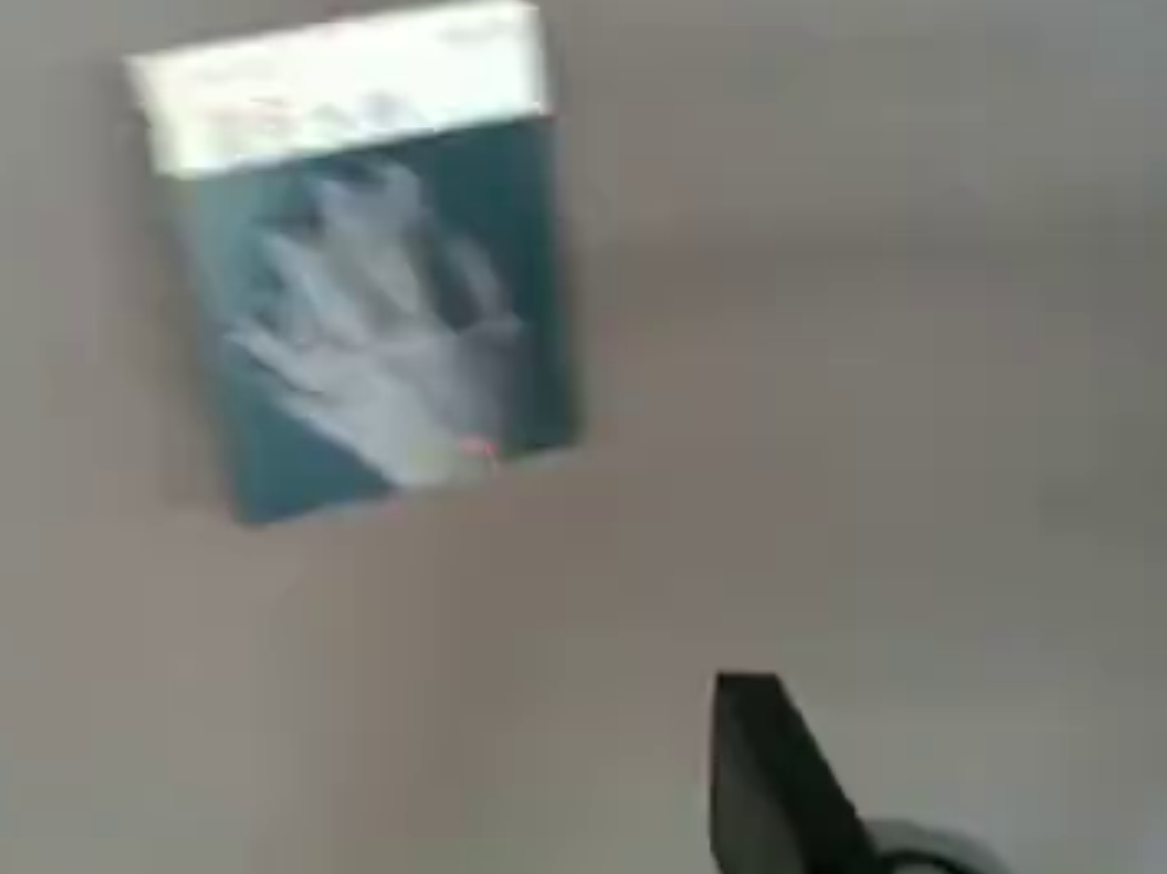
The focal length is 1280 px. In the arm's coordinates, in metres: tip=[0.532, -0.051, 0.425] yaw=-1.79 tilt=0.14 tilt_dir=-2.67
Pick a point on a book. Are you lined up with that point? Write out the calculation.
Book: at (353, 162)
Going straight down, the gripper lands at: (325, 181)
Error right in the picture: about 0.012 m
Error up in the picture: about 0.007 m
Picture right, in the arm's axes = (cos(yaw), sin(yaw)) = (cos(-1.79), sin(-1.79)) = (-0.217, -0.976)
Picture up, in the arm's axes = (-sin(yaw), cos(yaw)) = (0.976, -0.217)
Move = error right * picture right + error up * picture up = 0.012 * (-0.217, -0.976) + 0.007 * (0.976, -0.217) = (0.004, -0.013) m
Goal = tip + move = (0.532, -0.051) + (0.004, -0.013) = (0.536, -0.064) m
Length of the move = sqrt(0.004^2 + (-0.013)^2) = 0.014 m
Lined up (within 0.02 m)? 0.014 < 0.02, so yes
